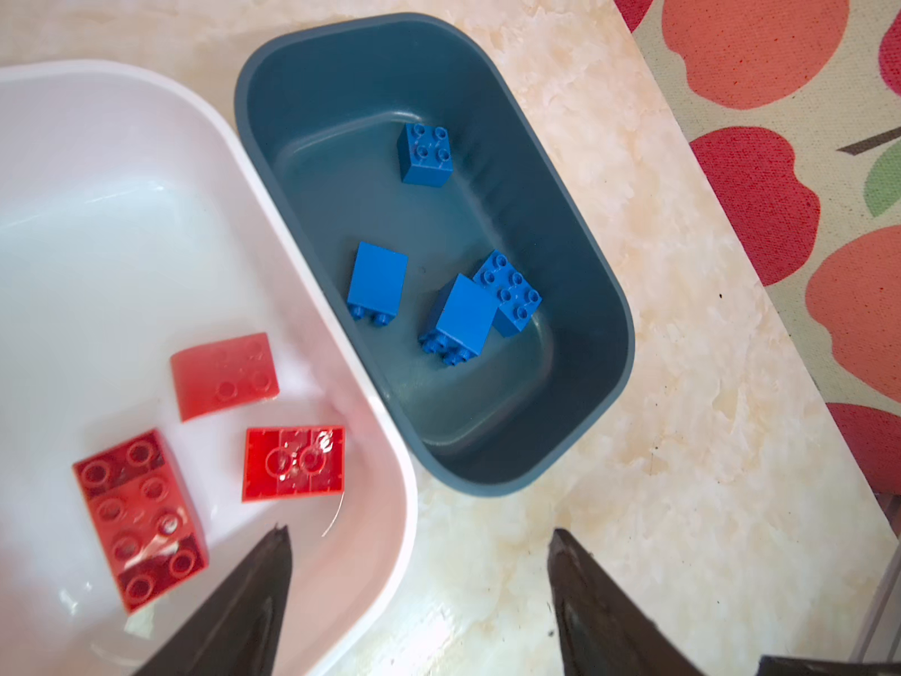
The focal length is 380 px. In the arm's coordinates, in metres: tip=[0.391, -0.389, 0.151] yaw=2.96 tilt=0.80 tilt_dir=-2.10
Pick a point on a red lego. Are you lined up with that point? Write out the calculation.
Red lego: at (139, 505)
Where the gripper would land if lowered straight down: (345, 495)
Gap right in the picture ≈ -0.089 m
Gap up in the picture ≈ -0.001 m
Picture right, in the arm's axes = (cos(yaw), sin(yaw)) = (cos(2.96), sin(2.96)) = (-0.984, 0.181)
Picture up, in the arm's axes = (-sin(yaw), cos(yaw)) = (-0.181, -0.984)
Move = gap right · picture right + gap up · picture up = -0.089 · (-0.984, 0.181) + (-0.001) · (-0.181, -0.984) = (0.088, -0.015) m
Goal = tip + move = (0.391, -0.389) + (0.088, -0.015) = (0.479, -0.404) m
Length of the move = √(0.088² + (-0.015)²) = 0.089 m
Lined up (within 0.02 m)? 0.089 ≥ 0.02, so no
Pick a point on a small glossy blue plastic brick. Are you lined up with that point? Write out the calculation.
Small glossy blue plastic brick: at (424, 156)
Where the gripper would land if lowered straight down: (345, 495)
Gap right in the picture ≈ 0.042 m
Gap up in the picture ≈ 0.197 m
Picture right, in the arm's axes = (cos(yaw), sin(yaw)) = (cos(2.96), sin(2.96)) = (-0.984, 0.181)
Picture up, in the arm's axes = (-sin(yaw), cos(yaw)) = (-0.181, -0.984)
Move = gap right · picture right + gap up · picture up = 0.042 · (-0.984, 0.181) + 0.197 · (-0.181, -0.984) = (-0.077, -0.186) m
Goal = tip + move = (0.391, -0.389) + (-0.077, -0.186) = (0.314, -0.575) m
Length of the move = √((-0.077)² + (-0.186)²) = 0.201 m
Lined up (within 0.02 m)? 0.201 ≥ 0.02, so no
